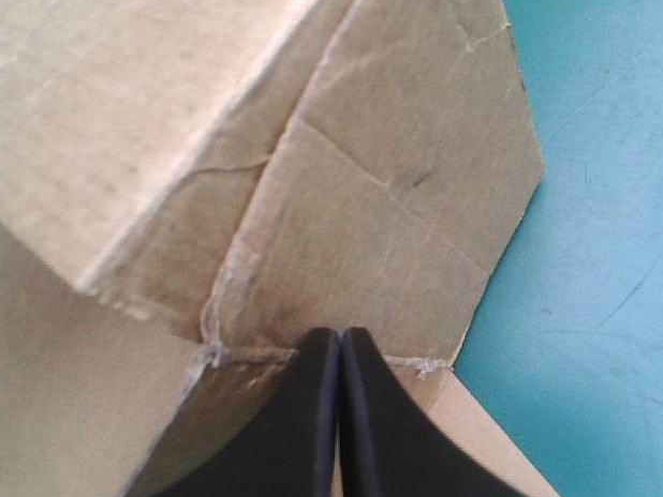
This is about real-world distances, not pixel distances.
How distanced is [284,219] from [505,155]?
0.114m

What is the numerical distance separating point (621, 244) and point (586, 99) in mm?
73

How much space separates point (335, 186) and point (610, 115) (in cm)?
19.6

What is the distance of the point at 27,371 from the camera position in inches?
13.76

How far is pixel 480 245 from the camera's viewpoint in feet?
0.669

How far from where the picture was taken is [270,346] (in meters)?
0.116

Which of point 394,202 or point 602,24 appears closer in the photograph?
point 394,202

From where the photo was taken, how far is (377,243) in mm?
136

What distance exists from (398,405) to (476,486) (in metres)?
0.023

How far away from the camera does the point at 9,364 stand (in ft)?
1.167

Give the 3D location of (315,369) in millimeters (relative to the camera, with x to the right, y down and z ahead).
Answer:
(-3, 22, 98)

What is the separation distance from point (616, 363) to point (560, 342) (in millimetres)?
23

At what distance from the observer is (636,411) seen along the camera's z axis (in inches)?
8.71

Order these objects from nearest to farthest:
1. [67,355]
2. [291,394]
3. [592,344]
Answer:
[291,394] → [592,344] → [67,355]

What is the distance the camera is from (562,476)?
0.226 meters

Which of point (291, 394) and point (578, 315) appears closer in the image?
point (291, 394)

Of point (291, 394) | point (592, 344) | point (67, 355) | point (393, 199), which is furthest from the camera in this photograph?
point (67, 355)

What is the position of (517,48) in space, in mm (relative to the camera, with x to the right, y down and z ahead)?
(97, -104, 274)

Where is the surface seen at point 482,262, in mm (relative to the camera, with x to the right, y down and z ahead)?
(61, 6, 215)

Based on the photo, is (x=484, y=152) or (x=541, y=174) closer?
(x=484, y=152)

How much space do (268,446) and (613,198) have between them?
0.222 metres

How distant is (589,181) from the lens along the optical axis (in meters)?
0.247

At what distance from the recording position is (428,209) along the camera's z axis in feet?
0.503
